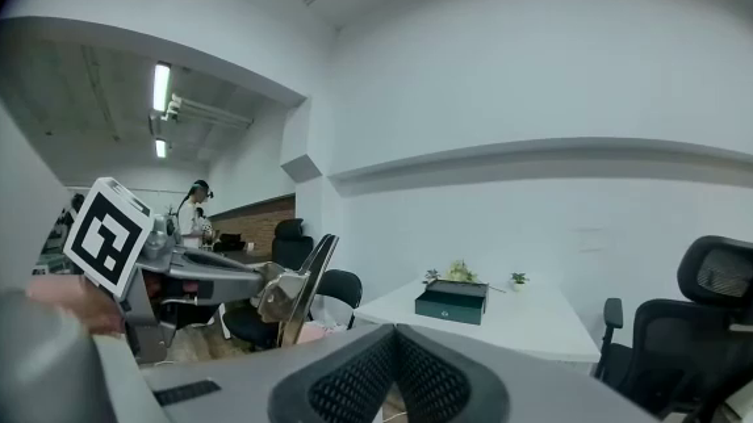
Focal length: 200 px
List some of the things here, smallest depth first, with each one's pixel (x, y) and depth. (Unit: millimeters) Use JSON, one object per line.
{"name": "dark green box", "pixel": [463, 302], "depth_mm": 709}
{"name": "small potted plant", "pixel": [519, 280], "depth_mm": 863}
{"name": "black office chair", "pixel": [342, 285], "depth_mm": 1194}
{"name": "black office chair", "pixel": [291, 248], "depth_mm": 1466}
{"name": "black chair", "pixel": [289, 248], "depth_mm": 1470}

